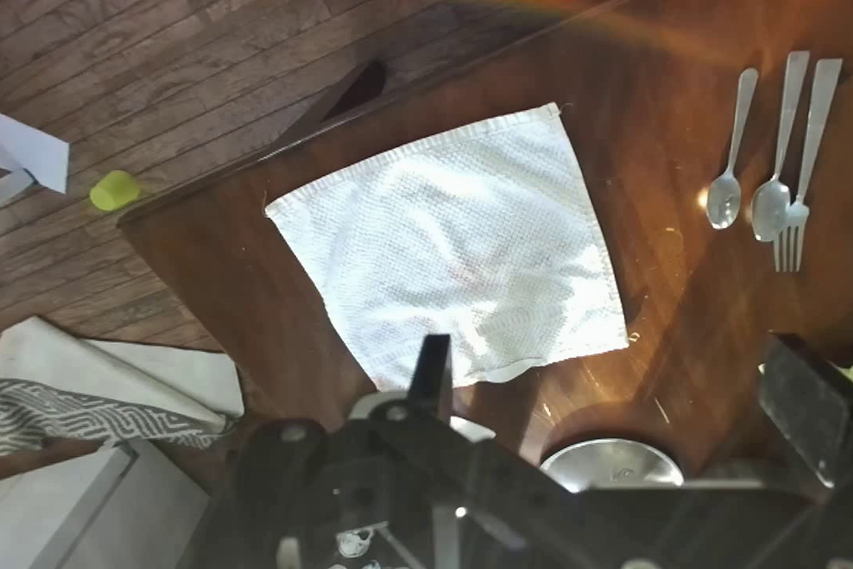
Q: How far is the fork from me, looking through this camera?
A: 448 mm
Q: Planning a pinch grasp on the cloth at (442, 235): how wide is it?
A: 290 mm
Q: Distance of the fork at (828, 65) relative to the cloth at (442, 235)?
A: 347 mm
